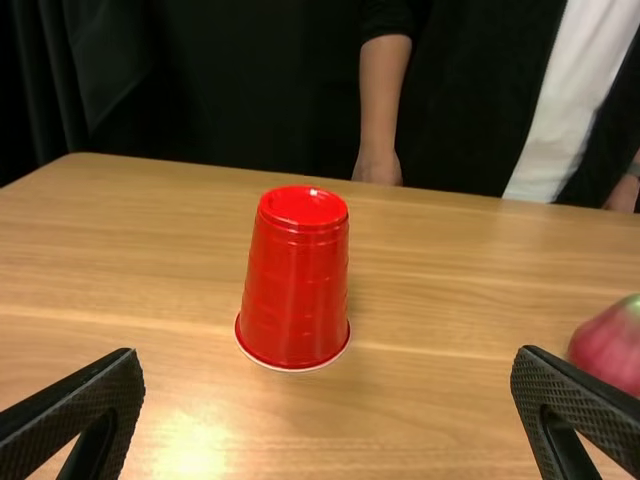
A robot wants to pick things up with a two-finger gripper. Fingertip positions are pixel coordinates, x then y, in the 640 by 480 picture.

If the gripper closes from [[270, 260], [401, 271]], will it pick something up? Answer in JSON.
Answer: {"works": false, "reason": "finger_hits_object"}

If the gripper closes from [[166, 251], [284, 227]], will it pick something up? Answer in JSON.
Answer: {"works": false, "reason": "finger_hits_object"}

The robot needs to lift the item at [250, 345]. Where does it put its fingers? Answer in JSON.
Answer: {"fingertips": [[235, 245], [362, 255]]}

